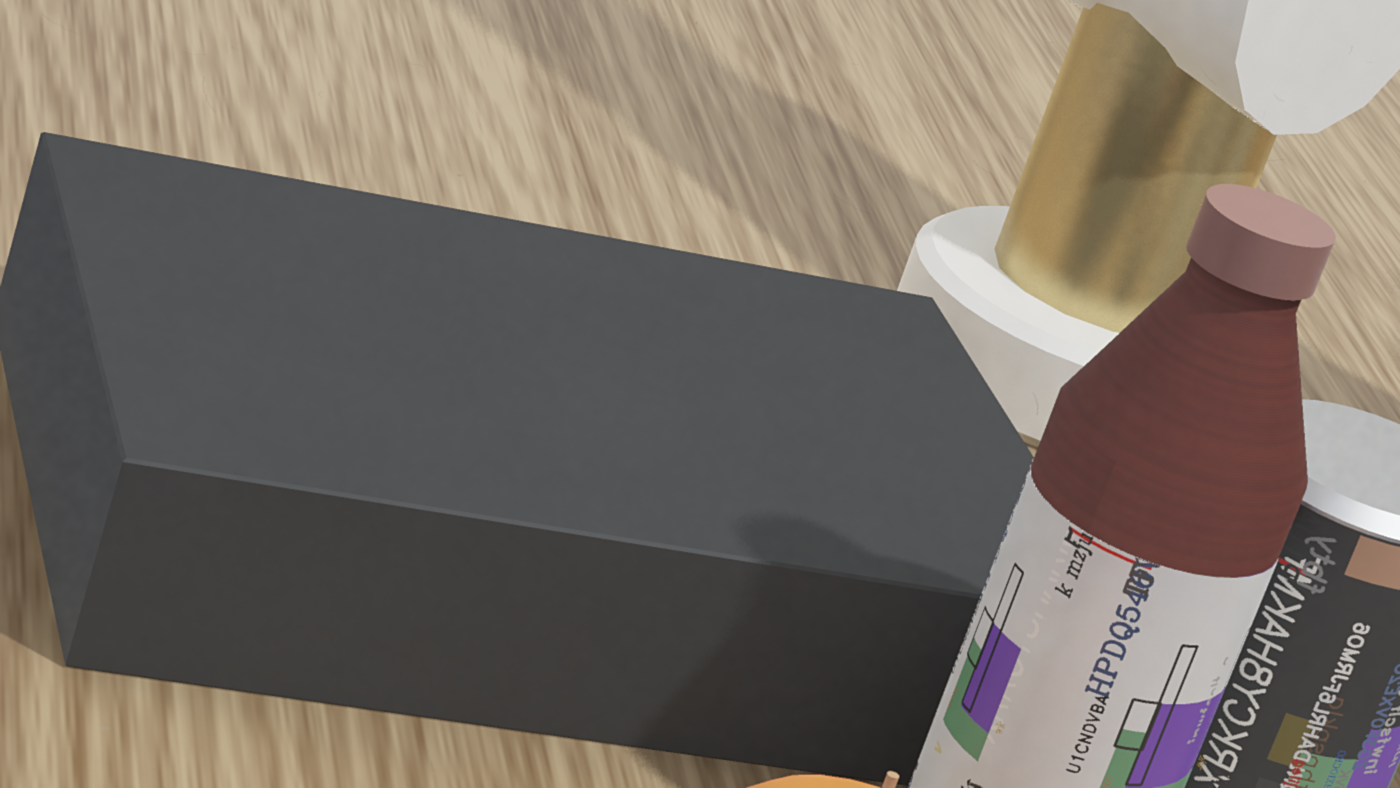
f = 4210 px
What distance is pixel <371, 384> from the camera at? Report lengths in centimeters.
101.5 centimetres
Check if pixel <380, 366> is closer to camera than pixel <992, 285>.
yes
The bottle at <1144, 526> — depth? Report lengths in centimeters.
91.9 centimetres
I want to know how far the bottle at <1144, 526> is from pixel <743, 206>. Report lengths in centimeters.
45.3 centimetres
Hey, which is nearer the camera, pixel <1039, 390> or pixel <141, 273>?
pixel <141, 273>
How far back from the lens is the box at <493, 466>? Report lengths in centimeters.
99.5 centimetres
